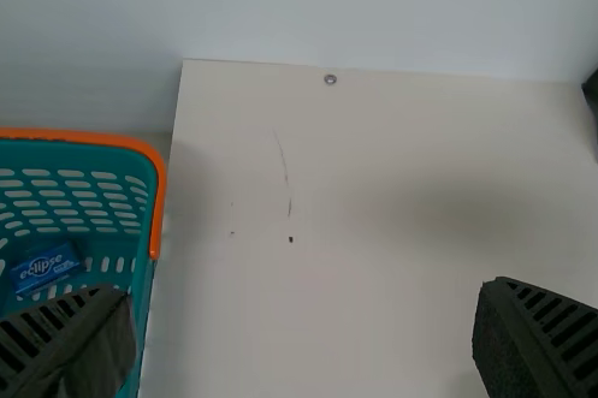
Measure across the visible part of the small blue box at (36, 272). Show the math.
Actual size ≈ 7.7 cm
Edges: (13, 283), (76, 254)
Size in the image = √((76 − 13)² + (283 − 254)²) = 69 px
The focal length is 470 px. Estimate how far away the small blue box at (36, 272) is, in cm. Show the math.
Distance from the camera = focal length × actual size / size in the image = 470 × 7.7 / 69 = 52.4 cm
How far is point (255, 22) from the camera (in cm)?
50.5
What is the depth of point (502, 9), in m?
0.516
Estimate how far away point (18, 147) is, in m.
0.438
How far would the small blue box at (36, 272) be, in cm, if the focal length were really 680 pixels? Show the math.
Distance from the camera = focal length × actual size / size in the image = 680 × 7.7 / 69 = 75.9 cm
